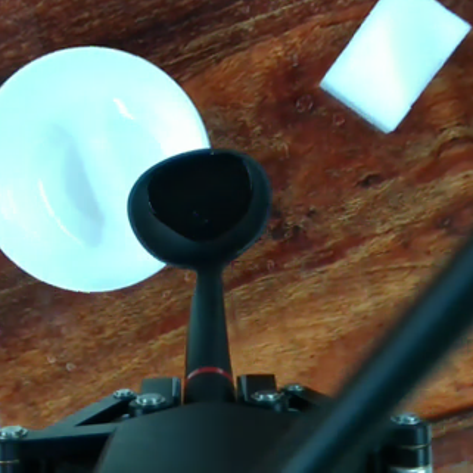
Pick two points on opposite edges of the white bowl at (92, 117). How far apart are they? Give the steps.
Real span ≈ 18.3 cm
Opposite edges: (38, 279), (125, 53)
Apparent span = √((125 − 38)² + (279 − 53)²) = 242 px
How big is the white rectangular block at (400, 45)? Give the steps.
Real span ≈ 10.3 cm
Opposite edges: (355, 110), (434, 0)
Apparent span = √((434 − 355)² + (110 − 0)²) = 135 px
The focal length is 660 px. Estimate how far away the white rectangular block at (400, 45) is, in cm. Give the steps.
Depth = focal length × real span ÷ apparent span = 660 × 10.3 ÷ 135 = 50.4 cm
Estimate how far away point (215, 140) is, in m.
0.57
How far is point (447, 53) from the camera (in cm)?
52.4
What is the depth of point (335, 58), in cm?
56.0
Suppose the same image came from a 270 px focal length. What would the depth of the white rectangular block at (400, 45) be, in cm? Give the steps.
Depth = focal length × real span ÷ apparent span = 270 × 10.3 ÷ 135 = 20.6 cm
